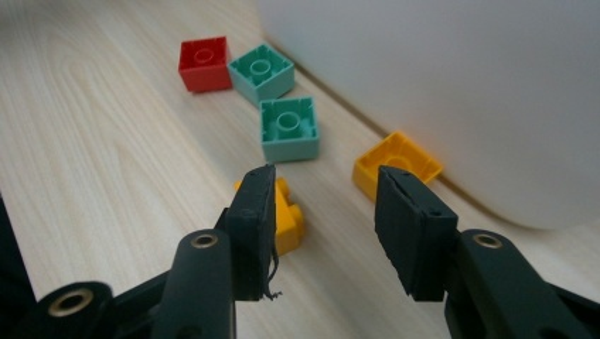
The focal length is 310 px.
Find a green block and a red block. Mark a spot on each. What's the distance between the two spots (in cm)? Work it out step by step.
Green block: pixel (261, 71), depth ≈ 20.6 cm
Red block: pixel (205, 54), depth ≈ 21.1 cm
Offset in the image plane ≈ 4.1 cm
Depth offset = 21.1 − 20.6 = 0.5 cm
Total distance = √(offset in the image plane² + depth offset²) = √(4.1² + 0.5²) = 4.1 cm
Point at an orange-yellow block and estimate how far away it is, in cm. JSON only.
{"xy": [396, 151], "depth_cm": 16.8}
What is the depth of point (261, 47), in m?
0.21
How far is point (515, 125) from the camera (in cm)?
11.2
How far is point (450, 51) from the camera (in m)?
0.11
